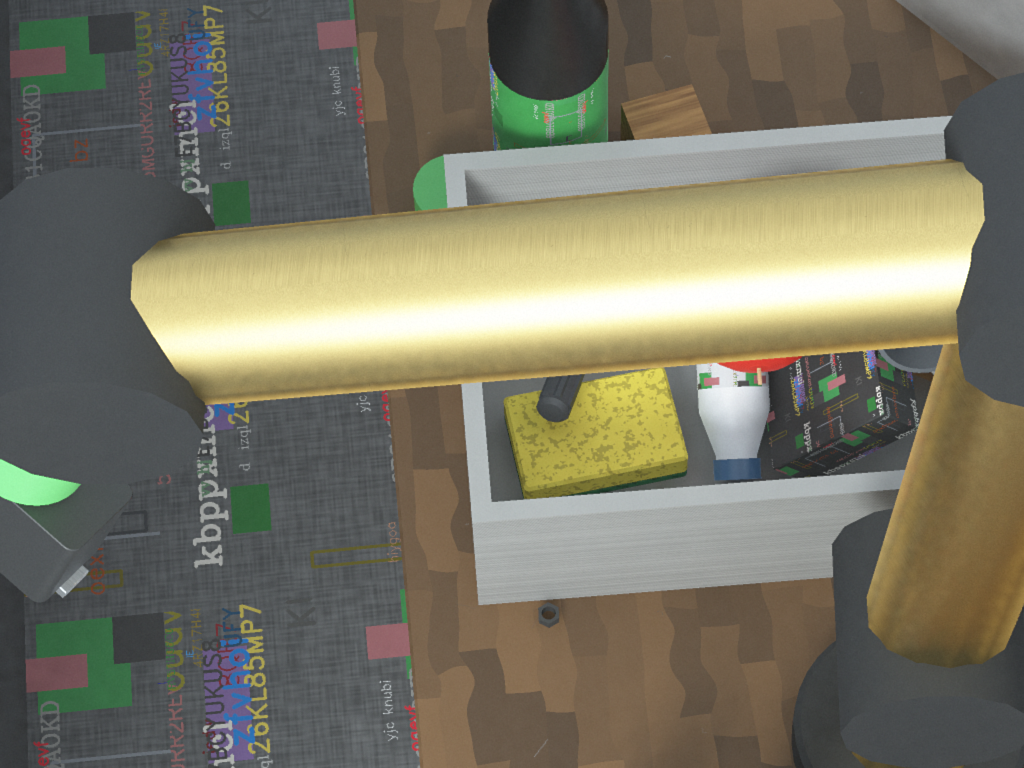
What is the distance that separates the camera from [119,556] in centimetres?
280.1

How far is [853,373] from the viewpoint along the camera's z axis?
201.1 centimetres

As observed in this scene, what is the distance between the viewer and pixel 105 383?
1496 mm

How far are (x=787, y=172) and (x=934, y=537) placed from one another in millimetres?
478

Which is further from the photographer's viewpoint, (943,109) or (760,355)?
(943,109)

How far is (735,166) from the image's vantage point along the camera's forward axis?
206.3 cm

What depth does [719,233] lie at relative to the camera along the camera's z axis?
4.754 feet

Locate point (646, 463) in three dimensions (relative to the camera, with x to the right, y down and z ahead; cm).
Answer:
(8.5, 5.0, 204.2)

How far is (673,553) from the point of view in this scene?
6.511 ft

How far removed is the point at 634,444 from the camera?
2049 mm

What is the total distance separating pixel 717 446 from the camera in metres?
2.042

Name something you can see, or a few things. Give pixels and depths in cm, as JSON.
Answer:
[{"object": "sponge", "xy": [598, 438], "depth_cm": 205.1}]

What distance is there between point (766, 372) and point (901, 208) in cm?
61.9

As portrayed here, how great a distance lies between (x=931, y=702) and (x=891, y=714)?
27mm

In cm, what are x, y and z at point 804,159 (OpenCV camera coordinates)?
(18.7, -14.4, 206.2)

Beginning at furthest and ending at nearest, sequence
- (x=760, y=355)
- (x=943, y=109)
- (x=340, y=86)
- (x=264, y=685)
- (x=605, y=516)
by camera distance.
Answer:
(x=340, y=86)
(x=264, y=685)
(x=943, y=109)
(x=605, y=516)
(x=760, y=355)

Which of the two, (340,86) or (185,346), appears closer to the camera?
(185,346)

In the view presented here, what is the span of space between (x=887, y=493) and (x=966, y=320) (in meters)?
0.529
